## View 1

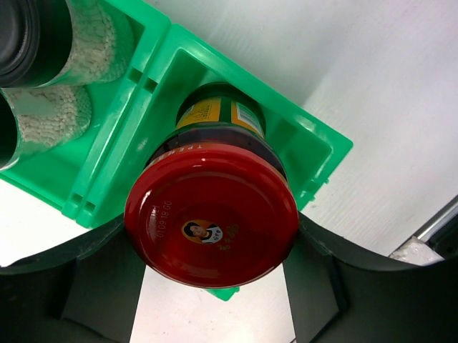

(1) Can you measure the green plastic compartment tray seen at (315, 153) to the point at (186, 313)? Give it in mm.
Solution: 239 millimetres
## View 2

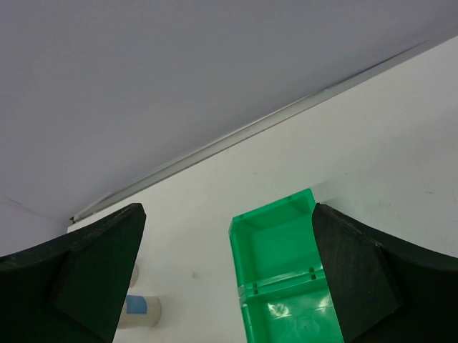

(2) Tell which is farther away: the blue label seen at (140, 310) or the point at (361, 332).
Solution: the blue label seen at (140, 310)
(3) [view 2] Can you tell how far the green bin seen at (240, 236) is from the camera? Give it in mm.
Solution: 519 millimetres
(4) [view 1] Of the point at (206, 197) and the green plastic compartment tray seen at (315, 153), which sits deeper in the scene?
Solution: the green plastic compartment tray seen at (315, 153)
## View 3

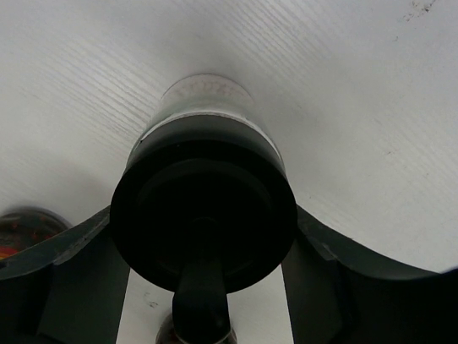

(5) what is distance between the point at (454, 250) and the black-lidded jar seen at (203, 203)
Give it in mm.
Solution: 244 millimetres
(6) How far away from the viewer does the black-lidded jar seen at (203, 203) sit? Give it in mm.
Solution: 101 millimetres
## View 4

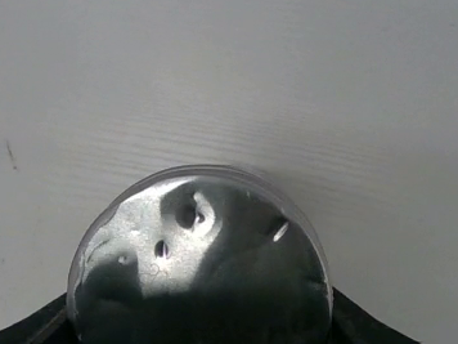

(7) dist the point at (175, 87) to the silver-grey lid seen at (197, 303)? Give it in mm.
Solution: 198 millimetres
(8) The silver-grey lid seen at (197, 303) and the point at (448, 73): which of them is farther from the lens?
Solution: the point at (448, 73)
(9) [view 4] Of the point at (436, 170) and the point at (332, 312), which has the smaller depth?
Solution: the point at (332, 312)
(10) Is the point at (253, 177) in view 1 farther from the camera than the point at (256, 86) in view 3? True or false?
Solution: false
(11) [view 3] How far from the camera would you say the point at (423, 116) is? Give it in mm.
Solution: 210 millimetres
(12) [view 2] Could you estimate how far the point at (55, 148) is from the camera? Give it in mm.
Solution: 636 millimetres
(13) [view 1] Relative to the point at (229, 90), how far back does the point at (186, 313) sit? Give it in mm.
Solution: 138 millimetres
